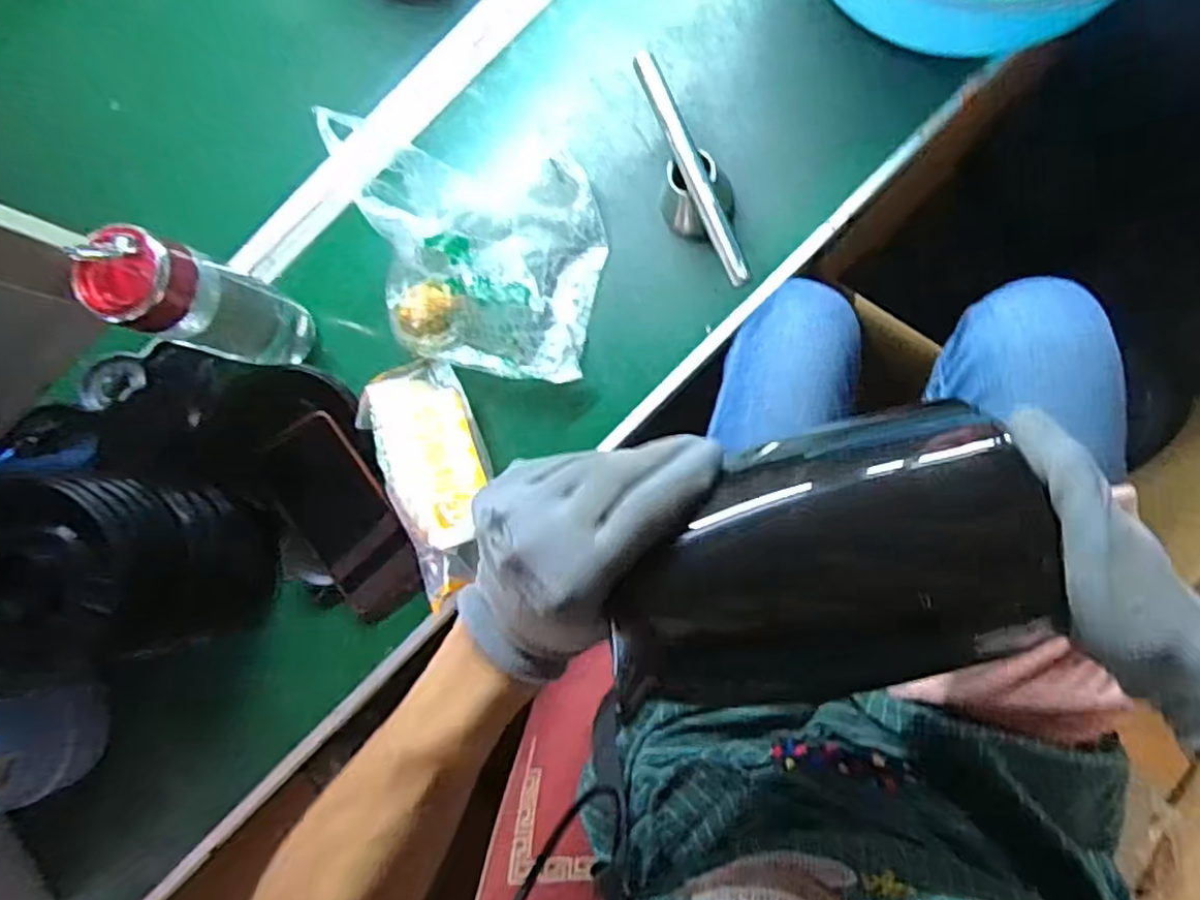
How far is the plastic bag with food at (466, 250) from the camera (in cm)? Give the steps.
Endpoints: (356, 206), (598, 206)
Actual span ≈ 19.7 cm
Span in pixels = 598 − 356 = 242 px
Focal length ≈ 700 px
Depth = focal length × actual span ÷ span in pixels = 700 × 19.7 ÷ 242 = 57.0 cm
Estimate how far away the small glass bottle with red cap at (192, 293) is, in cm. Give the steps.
Endpoints: (70, 250), (308, 357)
Actual span ≈ 20.3 cm
Span in pixels = √((308 − 70)² + (357 − 250)²) = 261 px
Depth = focal length × actual span ÷ span in pixels = 700 × 20.3 ÷ 261 = 54.4 cm
